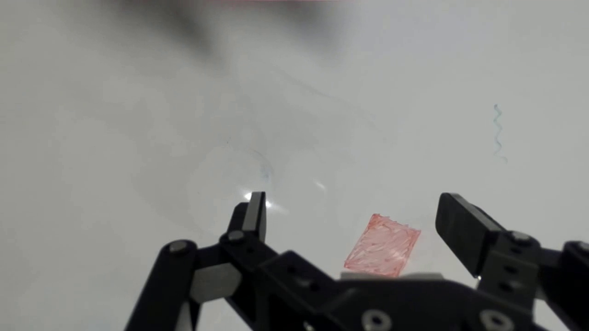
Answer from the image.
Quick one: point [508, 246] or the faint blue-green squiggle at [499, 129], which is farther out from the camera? the faint blue-green squiggle at [499, 129]
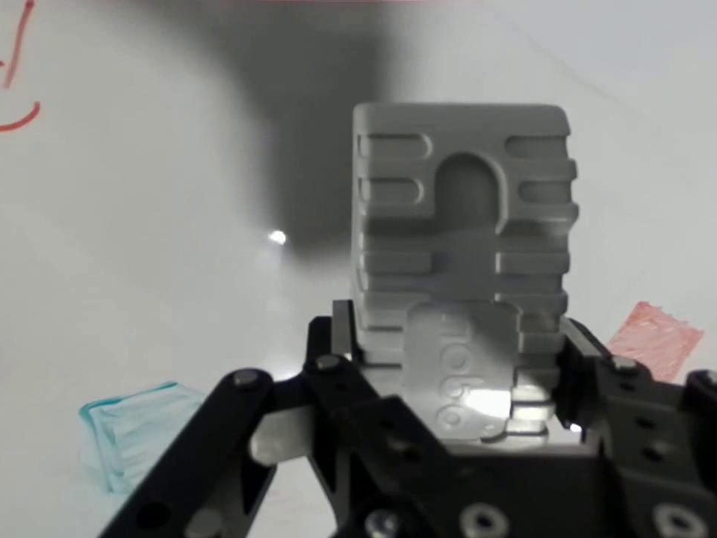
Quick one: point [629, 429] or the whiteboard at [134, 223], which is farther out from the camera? the whiteboard at [134, 223]
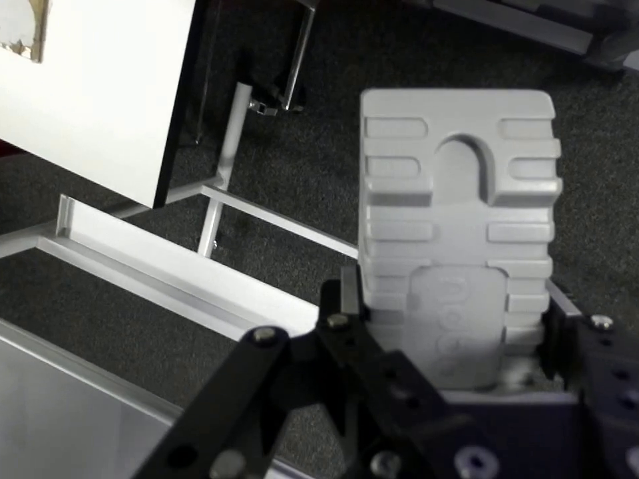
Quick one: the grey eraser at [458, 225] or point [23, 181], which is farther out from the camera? point [23, 181]
